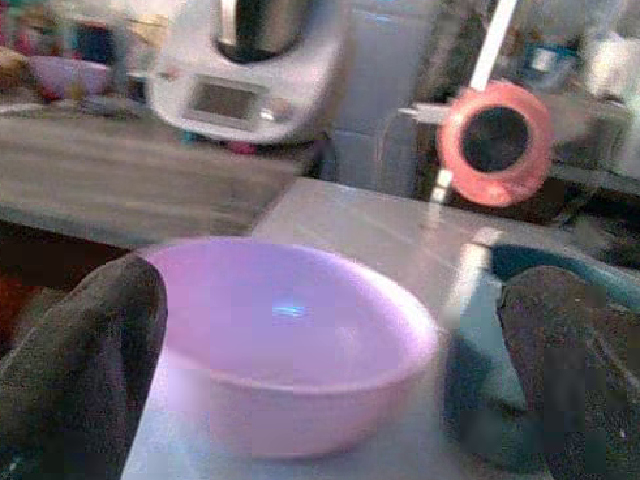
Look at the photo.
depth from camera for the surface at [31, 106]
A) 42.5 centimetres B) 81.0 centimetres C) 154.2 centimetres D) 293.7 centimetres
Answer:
B)
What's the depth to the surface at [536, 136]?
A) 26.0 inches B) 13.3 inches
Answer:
A)
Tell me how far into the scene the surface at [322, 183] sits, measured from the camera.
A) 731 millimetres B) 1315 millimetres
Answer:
A)
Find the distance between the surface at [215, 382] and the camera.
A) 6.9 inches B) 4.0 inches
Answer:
A)
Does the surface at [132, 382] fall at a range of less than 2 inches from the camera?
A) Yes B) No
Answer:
B)
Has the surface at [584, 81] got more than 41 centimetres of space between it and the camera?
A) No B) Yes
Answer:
B)
